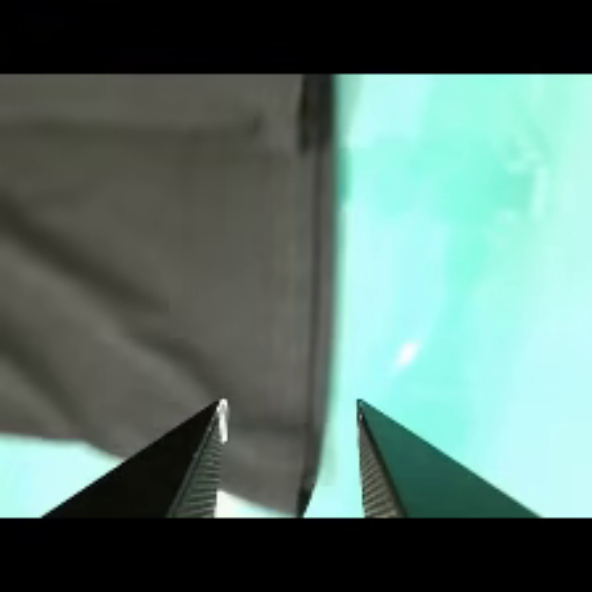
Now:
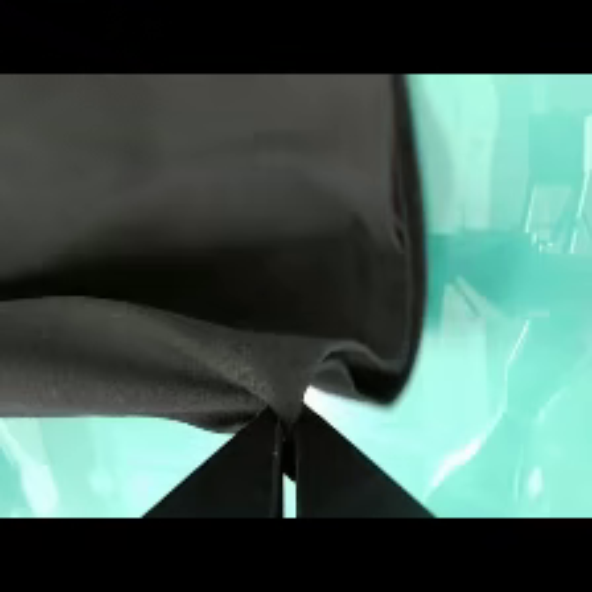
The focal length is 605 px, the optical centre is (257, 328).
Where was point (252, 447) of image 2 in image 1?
on the gripper
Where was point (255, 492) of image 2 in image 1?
on the gripper
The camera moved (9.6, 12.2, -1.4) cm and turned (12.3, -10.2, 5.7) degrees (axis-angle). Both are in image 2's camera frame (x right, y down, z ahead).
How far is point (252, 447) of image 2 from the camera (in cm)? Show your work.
Match in image 1: it moves with the camera, so can't triangulate
Depth by eye: about 13.3 cm
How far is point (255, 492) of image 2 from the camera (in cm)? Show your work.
Match in image 1: it moves with the camera, so can't triangulate
Depth by eye: about 11.4 cm
